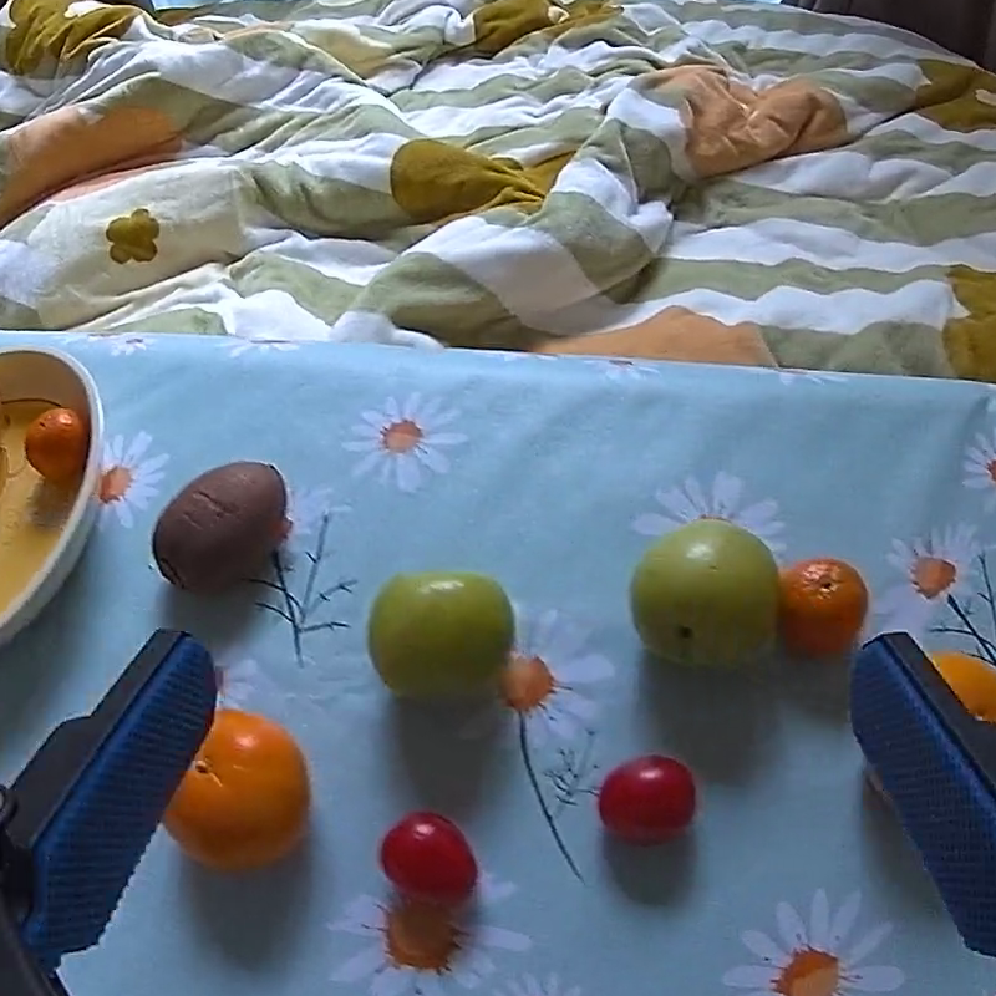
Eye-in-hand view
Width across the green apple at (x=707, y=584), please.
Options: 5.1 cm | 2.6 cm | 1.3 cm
5.1 cm
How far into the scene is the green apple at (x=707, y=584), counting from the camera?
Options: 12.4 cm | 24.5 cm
24.5 cm
